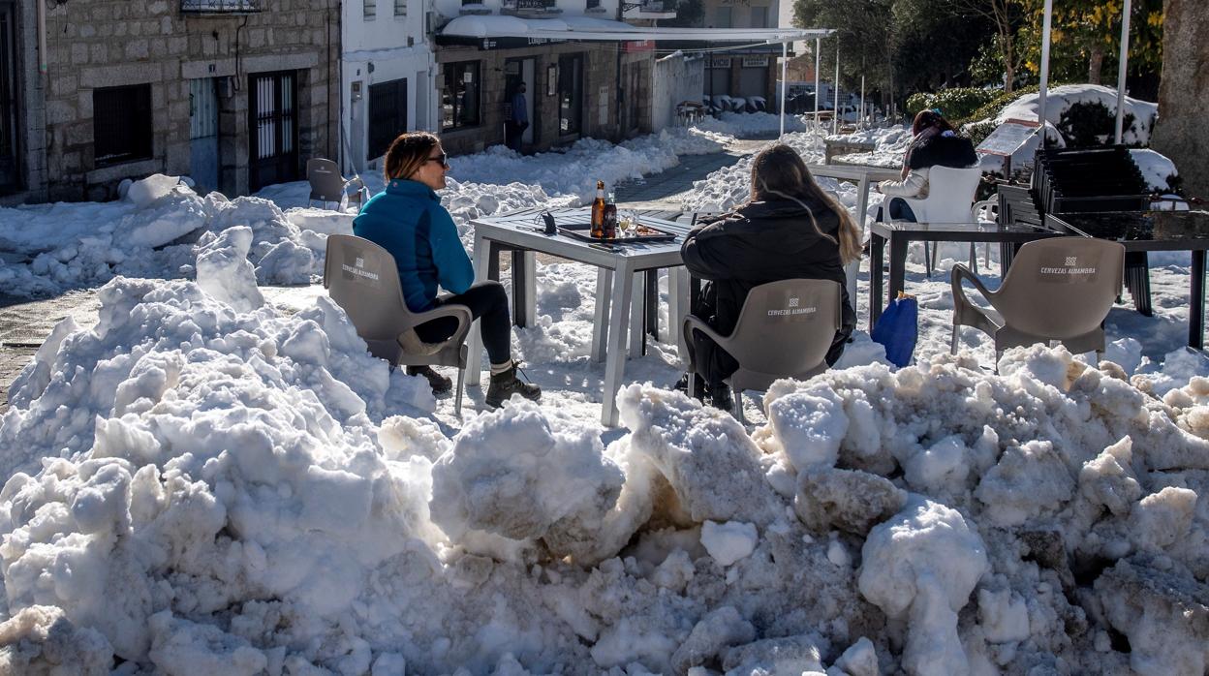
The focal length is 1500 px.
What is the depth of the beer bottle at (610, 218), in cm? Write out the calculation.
Edges: (610, 192), (610, 239)
Actual span ≈ 22.6 cm
Span in pixels = 239 − 192 = 47 px
Distance = focal length × actual span / span in pixels = 1500 × 22.6 / 47 = 721.3 cm
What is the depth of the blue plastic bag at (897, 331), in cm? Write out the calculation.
Edges: (912, 295), (892, 365)
Actual span ≈ 33.5 cm
Span in pixels = √((912 − 892)² + (365 − 295)²) = 73 px
Distance = focal length × actual span / span in pixels = 1500 × 33.5 / 73 = 688.4 cm
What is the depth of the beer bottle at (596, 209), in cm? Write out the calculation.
Edges: (599, 180), (596, 239)
Actual span ≈ 28.1 cm
Span in pixels = √((599 − 596)² + (239 − 180)²) = 59 px
Distance = focal length × actual span / span in pixels = 1500 × 28.1 / 59 = 714.4 cm
